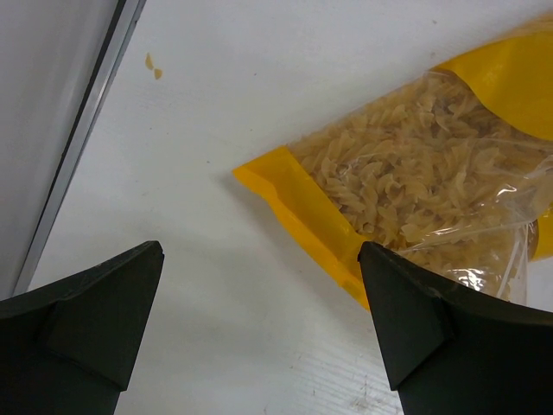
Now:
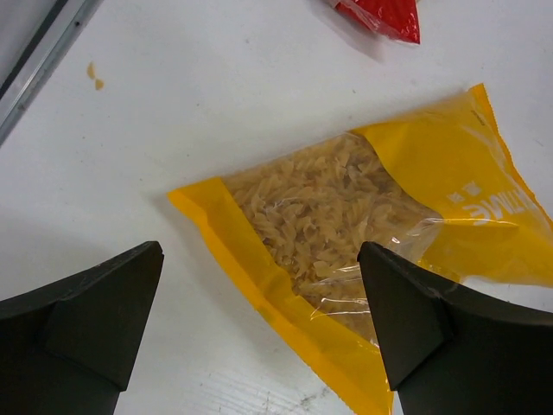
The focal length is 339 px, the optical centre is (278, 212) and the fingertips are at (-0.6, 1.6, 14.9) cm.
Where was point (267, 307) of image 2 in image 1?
[353, 282]
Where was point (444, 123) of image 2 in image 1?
out of view
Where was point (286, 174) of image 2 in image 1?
[359, 130]
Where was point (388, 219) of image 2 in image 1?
[496, 165]
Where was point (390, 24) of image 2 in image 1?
out of view
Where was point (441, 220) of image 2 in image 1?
out of view
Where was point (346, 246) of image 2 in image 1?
[441, 204]
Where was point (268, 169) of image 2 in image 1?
[337, 129]
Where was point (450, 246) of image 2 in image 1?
out of view
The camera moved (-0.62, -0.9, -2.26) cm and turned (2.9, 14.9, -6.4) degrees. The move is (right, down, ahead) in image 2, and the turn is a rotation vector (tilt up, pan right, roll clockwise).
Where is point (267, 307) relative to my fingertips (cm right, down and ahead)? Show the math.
In image 1: (353, 282)
Lens distortion: small
Without the rotation = (353, 282) rotated by (-2.9, -14.9, 6.4) degrees = (255, 302)
Parallax in x = 255 − 267 = -12 px
Pixels from centre = 255 − 278 = -23 px
Depth = (focal length × move right − pixels from centre × move ahead) ÷ parallax = (339 × (-0.62) − (-23) × (-2.26)) ÷ (-12) = (-210.18 − 51.98) ÷ (-12) = -262.16 ÷ (-12) = 21.8 cm
Right of the camera = (x − centre x) × depth ÷ focal length = (267 − 278) × 21.8 ÷ 339 = -0.7 cm
Down from the camera = (y − centre y) × depth ÷ focal length = (307 − 212) × 21.8 ÷ 339 = 6.1 cm
Offset = (right, down, depth) − fingertips = (-0.7, 6.1, 21.8) − (-0.6, 1.6, 14.9) = (-0.1, 4.5, 6.9) cm
Between the fingers? no
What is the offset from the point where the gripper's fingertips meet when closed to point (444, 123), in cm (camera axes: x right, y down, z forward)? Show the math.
In image 1: out of view, so can't triangulate
Depth by eye ≈ 25.1 cm
Right of the camera ≈ 12.4 cm
Down from the camera ≈ -6.7 cm
Offset = (right, down, depth) − fingertips = (12.4, -6.7, 25.1) − (-0.6, 1.6, 14.9) = (13.0, -8.3, 10.2) cm
Between the fingers? no
